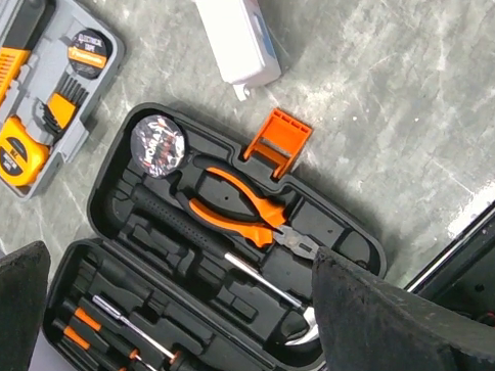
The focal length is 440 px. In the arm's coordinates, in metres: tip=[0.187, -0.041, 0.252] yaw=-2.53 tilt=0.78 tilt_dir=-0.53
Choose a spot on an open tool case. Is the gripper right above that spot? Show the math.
Open tool case: at (215, 261)
Spot straight below the gripper: (295, 177)
Offset right in the picture ≈ -0.075 m
Offset up in the picture ≈ -0.086 m
Picture right, in the arm's axes = (cos(yaw), sin(yaw)) = (cos(-2.53), sin(-2.53)) = (-0.819, -0.574)
Picture up, in the arm's axes = (-sin(yaw), cos(yaw)) = (0.574, -0.819)
Move = offset right · picture right + offset up · picture up = -0.075 · (-0.819, -0.574) + (-0.086) · (0.574, -0.819) = (0.012, 0.113) m
Target = tip + move = (0.187, -0.041) + (0.012, 0.113) = (0.199, 0.072) m
Length of the move = √(0.012² + 0.113²) = 0.114 m
Lined up (within 0.02 m)? 0.114 ≥ 0.02, so no
